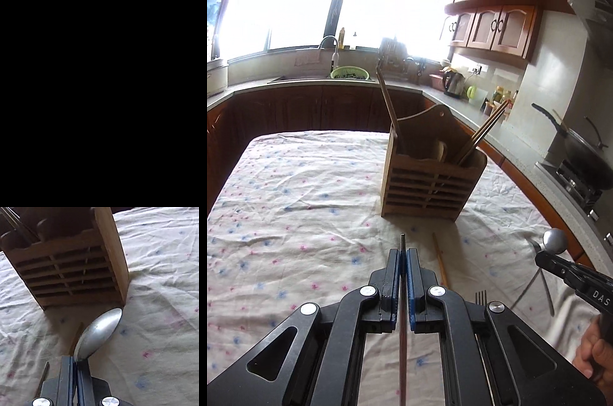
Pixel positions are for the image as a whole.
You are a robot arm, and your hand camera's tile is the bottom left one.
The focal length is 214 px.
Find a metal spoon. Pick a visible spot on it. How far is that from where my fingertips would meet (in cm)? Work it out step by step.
Where the fingertips would meet: at (73, 364), depth ≈ 12.9 cm
Metal spoon: at (98, 333), depth ≈ 10.8 cm
Forward = object depth − fingertip depth = 10.8 − 12.9 = -2.1 cm
Right of the fingertips ≈ 1.3 cm
Down from the fingertips ≈ -2.2 cm
Distance = √(forward² + right² + down²) = √((-2.1)² + 1.3² + (-2.2)²) = 3.3 cm
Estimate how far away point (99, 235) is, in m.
0.225
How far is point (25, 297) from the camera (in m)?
0.404
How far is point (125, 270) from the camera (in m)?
0.303
